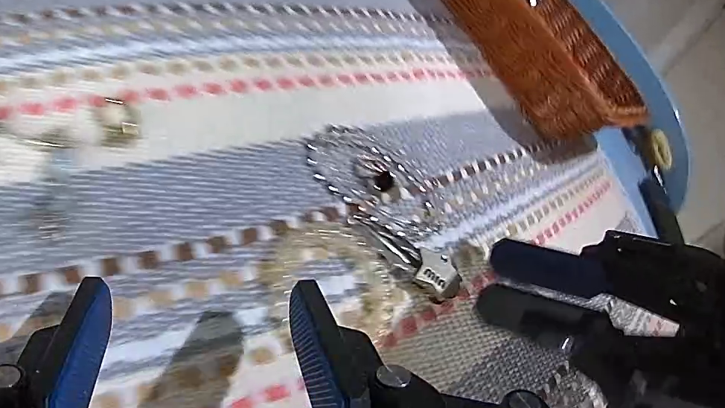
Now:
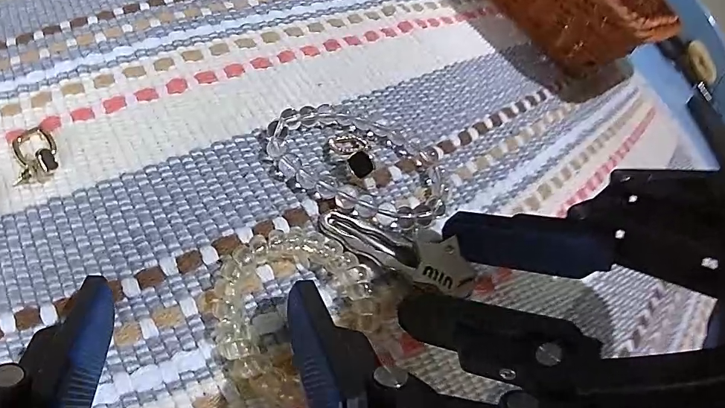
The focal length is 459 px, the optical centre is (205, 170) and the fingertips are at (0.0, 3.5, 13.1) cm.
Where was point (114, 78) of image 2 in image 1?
[185, 68]
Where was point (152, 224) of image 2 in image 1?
[217, 200]
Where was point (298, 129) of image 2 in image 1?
[333, 143]
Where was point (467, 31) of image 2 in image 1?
[466, 87]
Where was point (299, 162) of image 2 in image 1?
[335, 171]
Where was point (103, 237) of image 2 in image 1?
[177, 204]
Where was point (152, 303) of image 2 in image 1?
[217, 266]
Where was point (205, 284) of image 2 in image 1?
[260, 256]
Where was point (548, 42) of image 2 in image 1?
[531, 109]
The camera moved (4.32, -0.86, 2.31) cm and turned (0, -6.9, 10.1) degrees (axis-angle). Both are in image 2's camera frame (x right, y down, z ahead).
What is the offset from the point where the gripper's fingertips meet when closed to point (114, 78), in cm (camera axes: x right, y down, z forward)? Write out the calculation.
Same point in image 1: (185, 68)
Lens distortion: small
With the camera's turn undone = (185, 68) rotated by (0, 6.9, -10.1) degrees = (222, 68)
Parallax in x = 222 - 114 = 108 px
Pixels from centre = 222 - 205 = 17 px
Depth = (focal length · move right - pixels from centre · move ahead) / parallax = (459 · 4.32 - 17 · 2.31) / 108 = (1982.88 - 39.27) / 108 = 1943.61 / 108 = 18.0 cm
Right of the camera ≈ -3.7 cm
Down from the camera ≈ -3.7 cm
Offset = (right, down, depth) - fingertips = (-3.7, -3.7, 18.0) - (0.0, 3.5, 13.1) = (-3.7, -7.2, 4.9) cm
If I closed now, would that point be between the fingertips? no
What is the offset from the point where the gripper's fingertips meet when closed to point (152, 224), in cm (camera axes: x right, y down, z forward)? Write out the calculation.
Same point in image 1: (217, 200)
Lens distortion: small
With the camera's turn undone = (217, 200) rotated by (0, 6.9, -10.1) degrees = (278, 193)
Parallax in x = 278 - 152 = 126 px
Pixels from centre = 278 - 205 = 73 px
Depth = (focal length · move right - pixels from centre · move ahead) / parallax = (459 · 4.32 - 73 · 2.31) / 126 = (1982.88 - 168.63) / 126 = 1814.25 / 126 = 14.4 cm
Right of the camera = (x - centre x) · depth / focal length = (152 - 205) · 14.4 / 459 = -1.7 cm
Down from the camera = (y - centre y) · depth / focal length = (224 - 170) · 14.4 / 459 = 1.7 cm
Offset = (right, down, depth) - fingertips = (-1.7, 1.7, 14.4) - (0.0, 3.5, 13.1) = (-1.7, -1.8, 1.3) cm
If I closed now, would that point be between the fingertips? no
